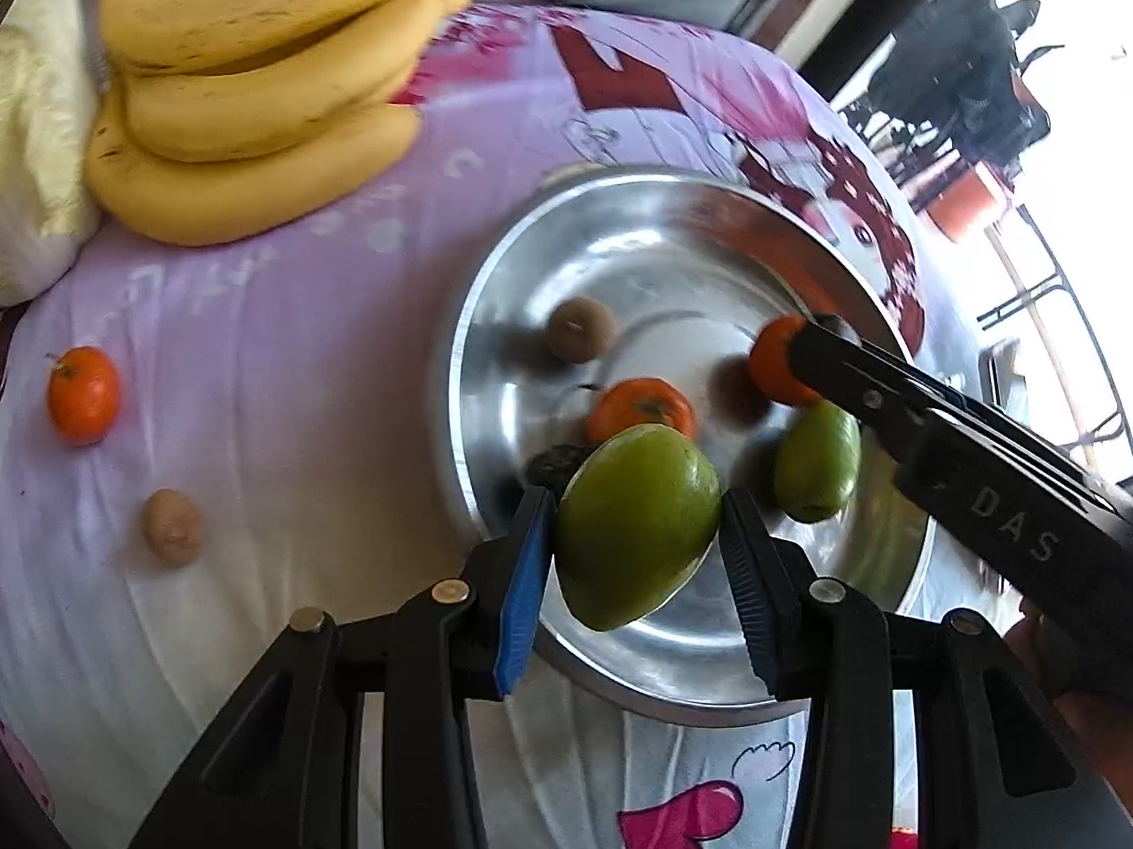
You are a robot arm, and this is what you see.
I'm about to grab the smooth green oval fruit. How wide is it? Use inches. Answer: The physical width of the smooth green oval fruit comes out to 2.0 in.
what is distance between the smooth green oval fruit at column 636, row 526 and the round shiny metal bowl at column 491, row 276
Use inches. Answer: The distance from the smooth green oval fruit to the round shiny metal bowl is 4.0 in.
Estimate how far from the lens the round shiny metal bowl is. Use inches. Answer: The distance between the lens and the round shiny metal bowl is 6.3 in.
